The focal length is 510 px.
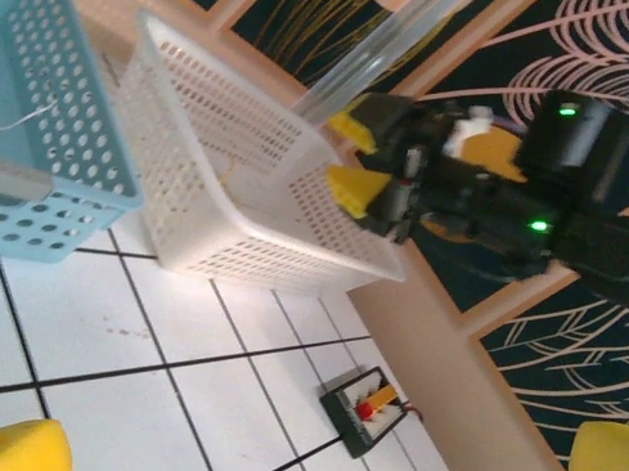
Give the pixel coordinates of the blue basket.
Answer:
(70, 169)

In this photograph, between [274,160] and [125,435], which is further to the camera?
[274,160]

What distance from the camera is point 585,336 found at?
64.6 cm

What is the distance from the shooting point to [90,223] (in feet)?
1.032

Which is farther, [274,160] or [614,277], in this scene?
[274,160]

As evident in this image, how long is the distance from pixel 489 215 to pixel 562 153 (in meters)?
0.066

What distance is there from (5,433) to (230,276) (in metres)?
0.393

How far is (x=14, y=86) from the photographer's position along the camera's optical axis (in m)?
0.418

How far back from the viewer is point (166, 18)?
60.5 cm

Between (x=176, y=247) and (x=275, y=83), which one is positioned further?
(x=275, y=83)

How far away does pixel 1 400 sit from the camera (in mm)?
257

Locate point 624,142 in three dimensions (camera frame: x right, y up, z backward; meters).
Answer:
(0.219, 0.066, -0.362)

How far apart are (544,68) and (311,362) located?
518 millimetres

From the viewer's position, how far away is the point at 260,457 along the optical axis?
0.381m

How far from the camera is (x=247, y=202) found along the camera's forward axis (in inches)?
25.48

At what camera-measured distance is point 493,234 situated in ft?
1.267

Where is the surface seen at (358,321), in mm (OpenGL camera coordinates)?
(61, -120, -706)

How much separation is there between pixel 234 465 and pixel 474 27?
0.692 m
